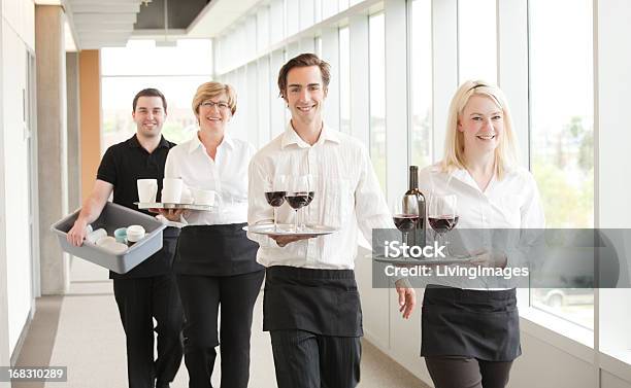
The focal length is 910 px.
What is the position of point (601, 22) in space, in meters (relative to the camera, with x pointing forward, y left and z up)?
(3.86, -1.21, 0.73)

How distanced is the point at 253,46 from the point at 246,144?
9.62 meters

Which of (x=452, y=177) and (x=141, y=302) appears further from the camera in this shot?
(x=141, y=302)

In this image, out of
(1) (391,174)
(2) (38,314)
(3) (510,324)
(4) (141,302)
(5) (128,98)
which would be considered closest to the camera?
(3) (510,324)

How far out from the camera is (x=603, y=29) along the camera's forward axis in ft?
12.7

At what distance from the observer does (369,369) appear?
6551 mm

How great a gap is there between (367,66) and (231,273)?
13.8ft

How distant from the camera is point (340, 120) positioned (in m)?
9.39

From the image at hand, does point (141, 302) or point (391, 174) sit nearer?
point (141, 302)

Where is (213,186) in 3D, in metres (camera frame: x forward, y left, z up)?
(4.83, 0.54, 0.04)

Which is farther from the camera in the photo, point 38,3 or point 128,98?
point 128,98

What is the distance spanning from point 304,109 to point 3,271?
6.25ft

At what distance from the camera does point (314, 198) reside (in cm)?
363

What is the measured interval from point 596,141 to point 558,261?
1003mm

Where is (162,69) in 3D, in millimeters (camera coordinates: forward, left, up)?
(18078, 3043, 2480)

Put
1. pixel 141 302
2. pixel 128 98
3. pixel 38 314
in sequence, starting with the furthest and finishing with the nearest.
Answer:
pixel 128 98 → pixel 38 314 → pixel 141 302

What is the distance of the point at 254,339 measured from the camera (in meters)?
7.85

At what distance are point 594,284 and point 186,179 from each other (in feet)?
7.04

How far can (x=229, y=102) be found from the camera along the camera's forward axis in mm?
4867

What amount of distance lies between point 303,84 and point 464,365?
1.24m

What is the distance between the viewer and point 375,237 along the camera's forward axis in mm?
3633

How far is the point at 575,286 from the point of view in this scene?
14.8 feet

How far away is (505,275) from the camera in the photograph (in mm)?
3299
